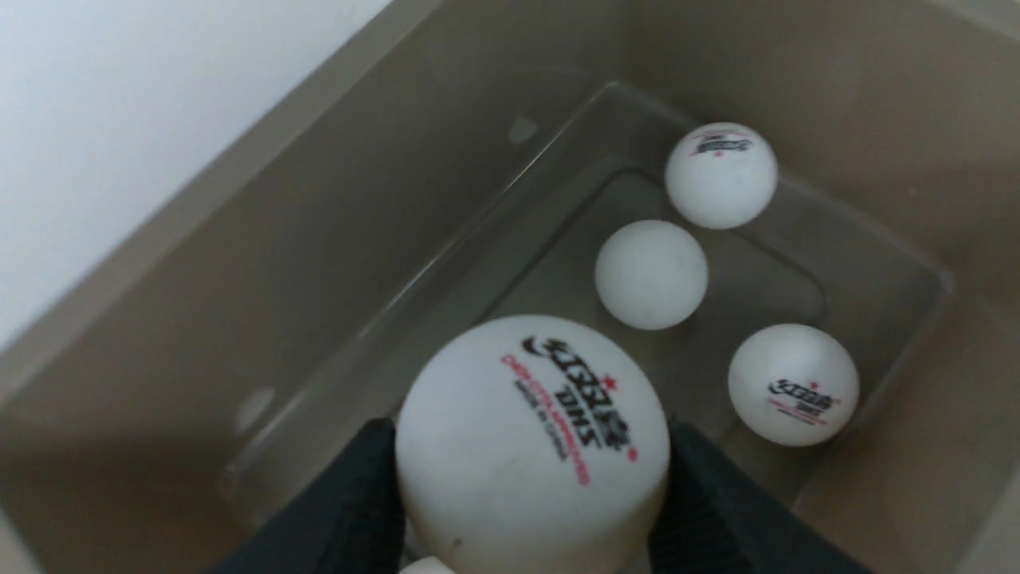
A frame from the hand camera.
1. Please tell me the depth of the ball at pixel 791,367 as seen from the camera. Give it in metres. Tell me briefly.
Roughly 0.236 meters.
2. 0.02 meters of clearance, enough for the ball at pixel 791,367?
No
